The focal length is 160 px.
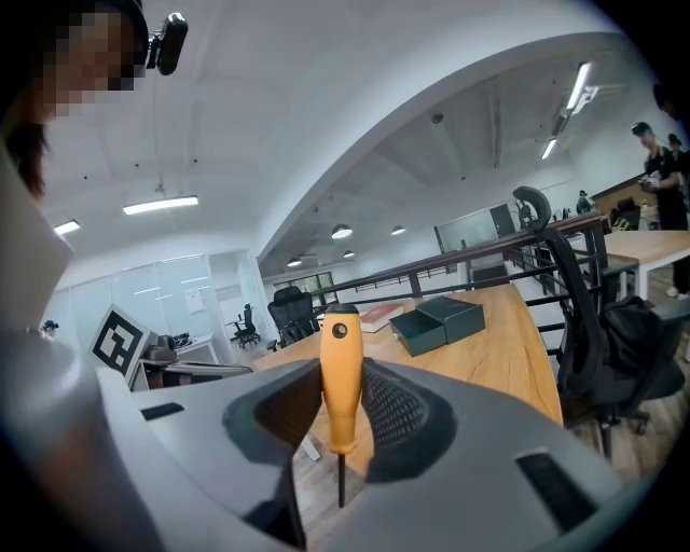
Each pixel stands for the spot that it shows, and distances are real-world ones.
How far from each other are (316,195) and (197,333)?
3.33 metres

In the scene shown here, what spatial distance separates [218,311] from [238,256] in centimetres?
142.2

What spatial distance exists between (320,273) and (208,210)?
422.2cm

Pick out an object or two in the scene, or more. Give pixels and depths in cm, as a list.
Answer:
- screwdriver (342, 372): 9.7 cm

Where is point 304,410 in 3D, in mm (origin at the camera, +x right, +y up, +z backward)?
(-22, -74, -77)

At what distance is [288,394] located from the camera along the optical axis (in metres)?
0.07

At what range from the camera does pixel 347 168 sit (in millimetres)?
1534

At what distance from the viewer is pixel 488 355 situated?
287 millimetres

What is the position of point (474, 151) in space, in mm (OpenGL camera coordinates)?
(3376, 3310, -2876)

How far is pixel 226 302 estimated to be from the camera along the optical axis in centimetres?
430.3

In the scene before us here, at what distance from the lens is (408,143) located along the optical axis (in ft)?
9.10

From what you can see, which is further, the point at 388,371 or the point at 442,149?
the point at 442,149

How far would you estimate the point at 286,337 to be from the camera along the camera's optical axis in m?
1.43

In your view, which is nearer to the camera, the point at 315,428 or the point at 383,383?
the point at 383,383

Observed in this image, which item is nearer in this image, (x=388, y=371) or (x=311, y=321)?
(x=388, y=371)

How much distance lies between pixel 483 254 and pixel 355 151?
4.506 ft

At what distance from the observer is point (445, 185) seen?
439.4cm

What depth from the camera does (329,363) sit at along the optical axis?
9.8 centimetres
